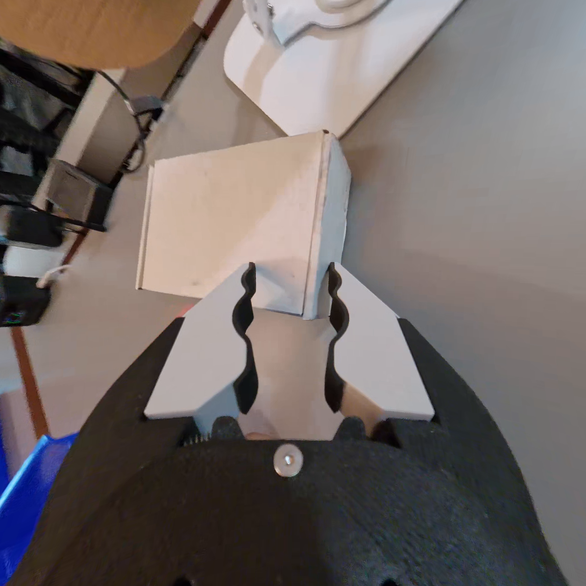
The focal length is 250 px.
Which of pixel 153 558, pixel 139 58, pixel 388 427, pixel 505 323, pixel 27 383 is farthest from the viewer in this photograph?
pixel 27 383

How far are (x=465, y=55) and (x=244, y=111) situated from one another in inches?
6.80

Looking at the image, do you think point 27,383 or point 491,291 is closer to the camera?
point 491,291

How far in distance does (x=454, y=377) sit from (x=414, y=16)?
9.13 inches

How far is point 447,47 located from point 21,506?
0.458 meters

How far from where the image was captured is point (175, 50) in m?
0.278

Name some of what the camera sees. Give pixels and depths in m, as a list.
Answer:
- shut white mailer box (234, 218): 0.160 m

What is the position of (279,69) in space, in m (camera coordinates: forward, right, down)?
(0.210, -0.012, -0.191)

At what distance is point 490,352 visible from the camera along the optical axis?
0.143 metres

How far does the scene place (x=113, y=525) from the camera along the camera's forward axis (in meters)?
0.042

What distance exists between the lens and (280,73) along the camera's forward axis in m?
0.210

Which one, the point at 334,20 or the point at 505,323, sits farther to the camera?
the point at 334,20

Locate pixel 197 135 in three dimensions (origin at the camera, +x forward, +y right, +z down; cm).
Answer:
(25.6, -9.9, -16.4)

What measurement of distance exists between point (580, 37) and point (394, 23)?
10.5 centimetres

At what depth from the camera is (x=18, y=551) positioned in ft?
0.781

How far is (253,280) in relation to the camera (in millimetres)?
131

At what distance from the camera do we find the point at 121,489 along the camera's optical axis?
47mm

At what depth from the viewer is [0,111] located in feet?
3.876
